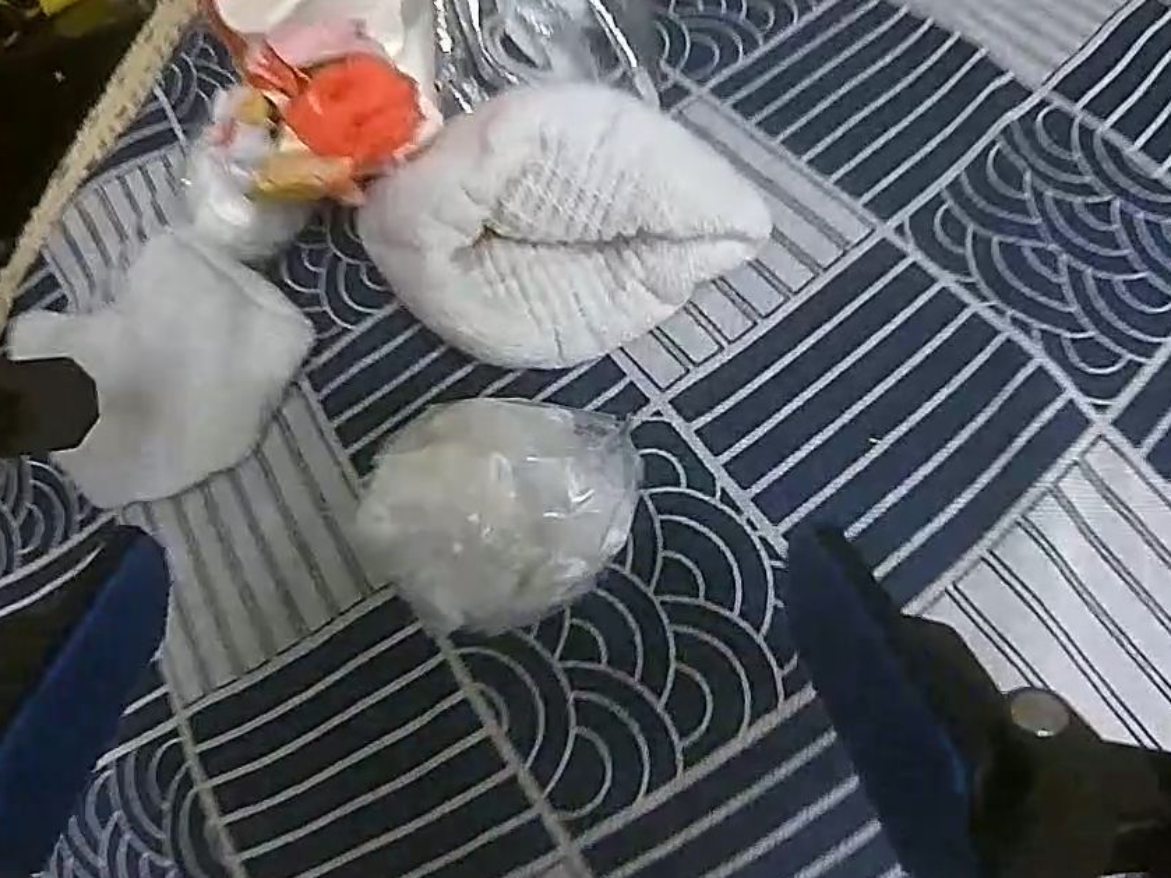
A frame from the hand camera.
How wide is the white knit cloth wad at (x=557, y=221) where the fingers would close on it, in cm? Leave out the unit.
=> 7.6
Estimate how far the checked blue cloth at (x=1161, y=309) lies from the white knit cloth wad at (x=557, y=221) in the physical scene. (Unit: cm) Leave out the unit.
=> 15.1
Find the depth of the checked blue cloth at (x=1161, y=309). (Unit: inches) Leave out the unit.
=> 6.1
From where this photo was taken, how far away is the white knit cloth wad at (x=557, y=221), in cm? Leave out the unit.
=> 19.3
